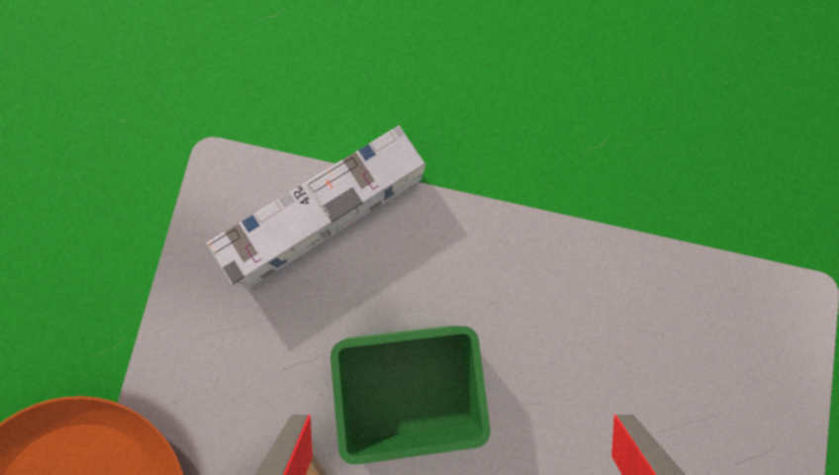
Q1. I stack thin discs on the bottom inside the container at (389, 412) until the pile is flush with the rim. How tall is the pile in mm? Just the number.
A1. 42

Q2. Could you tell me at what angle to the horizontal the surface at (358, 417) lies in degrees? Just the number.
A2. 0

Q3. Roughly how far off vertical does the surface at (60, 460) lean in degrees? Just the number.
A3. 90

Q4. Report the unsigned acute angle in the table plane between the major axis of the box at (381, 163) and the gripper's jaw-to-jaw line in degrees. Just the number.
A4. 33

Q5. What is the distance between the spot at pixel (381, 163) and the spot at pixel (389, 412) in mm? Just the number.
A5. 152

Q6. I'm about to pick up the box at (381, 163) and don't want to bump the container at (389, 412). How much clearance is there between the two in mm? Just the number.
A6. 60

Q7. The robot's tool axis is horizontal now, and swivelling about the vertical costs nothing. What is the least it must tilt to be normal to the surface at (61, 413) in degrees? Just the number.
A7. 57

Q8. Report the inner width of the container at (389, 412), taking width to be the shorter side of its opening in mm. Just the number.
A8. 57

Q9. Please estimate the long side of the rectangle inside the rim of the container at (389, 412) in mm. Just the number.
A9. 74

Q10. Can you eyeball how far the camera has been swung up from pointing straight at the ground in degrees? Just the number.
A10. 10

